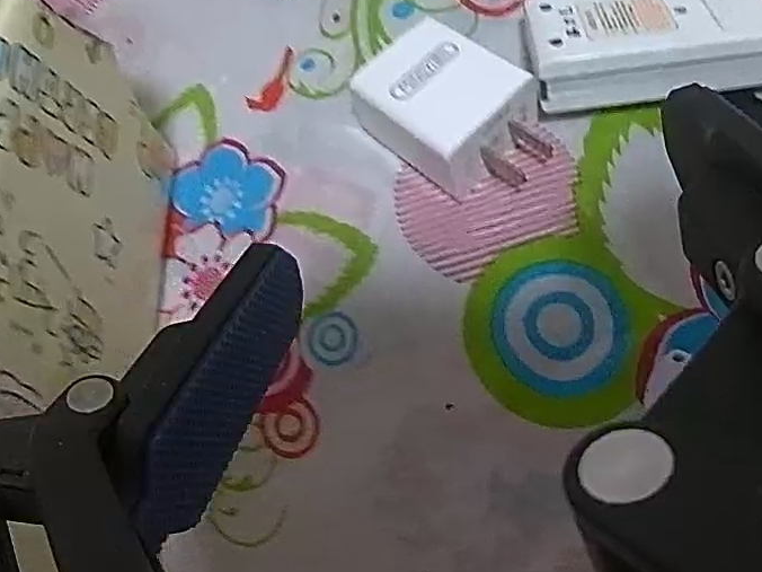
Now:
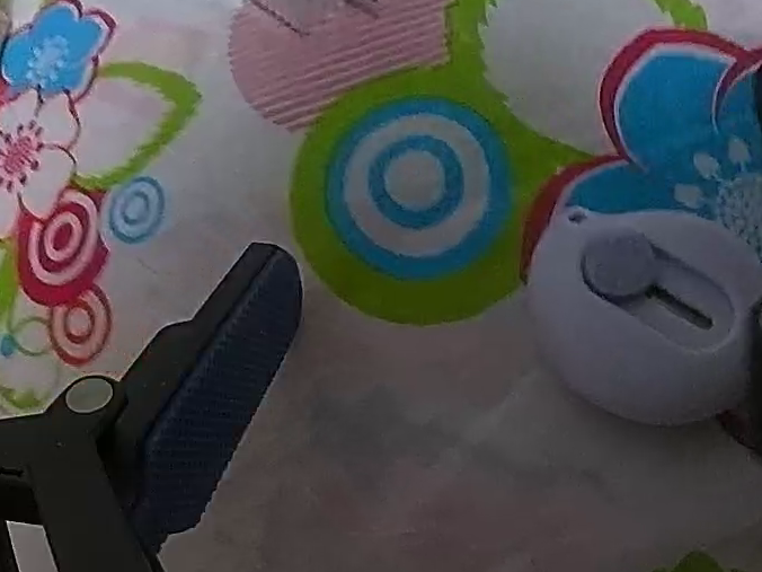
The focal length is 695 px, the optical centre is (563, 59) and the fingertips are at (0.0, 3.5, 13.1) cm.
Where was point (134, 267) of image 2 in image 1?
[336, 385]
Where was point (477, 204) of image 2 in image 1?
[604, 344]
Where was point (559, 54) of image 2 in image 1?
[661, 229]
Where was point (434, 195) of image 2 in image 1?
[573, 337]
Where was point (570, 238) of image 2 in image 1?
[671, 370]
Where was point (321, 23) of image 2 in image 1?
[473, 192]
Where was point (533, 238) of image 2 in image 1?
[646, 370]
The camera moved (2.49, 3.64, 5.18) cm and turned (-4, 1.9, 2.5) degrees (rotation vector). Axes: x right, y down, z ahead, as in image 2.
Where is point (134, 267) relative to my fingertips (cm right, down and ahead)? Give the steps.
Match in image 1: (336, 385)
Lens distortion: too large to triangulate
Depth by eye ≈ 11.8 cm
Right of the camera ≈ -8.8 cm
Down from the camera ≈ 4.3 cm
From the fingertips = (right, down, depth) - fingertips = (-8.8, 4.3, 11.8) - (0.0, 3.5, 13.1) = (-8.8, 0.8, -1.3) cm
Is that point where the fingertips would close? no
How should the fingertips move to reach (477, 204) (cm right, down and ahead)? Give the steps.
Match in image 1: (604, 344)
Lens distortion: large, but it has little effect on this depth
With the camera's turn undone = (604, 344) rotated by (4, -1.9, -2.5) degrees = (591, 287)
Disparity in x = 591 - 477 = 114 px
Pixels from centre = 591 - 563 = 28 px
Depth = (focal length · move right - pixels from centre · move ahead) / disparity = (695 · 2.49 - 28 · 5.18) / 114 = (1730.55 - 145.04) / 114 = 1585.51 / 114 = 13.9 cm
Right of the camera = (x - centre x) · depth / focal length = (477 - 563) · 13.9 / 695 = -1.7 cm
Down from the camera = (y - centre y) · depth / focal length = (204 - 59) · 13.9 / 695 = 2.9 cm
From the fingertips = (right, down, depth) - fingertips = (-1.7, 2.9, 13.9) - (0.0, 3.5, 13.1) = (-1.7, -0.6, 0.8) cm
Is that point where the fingertips would close? maybe
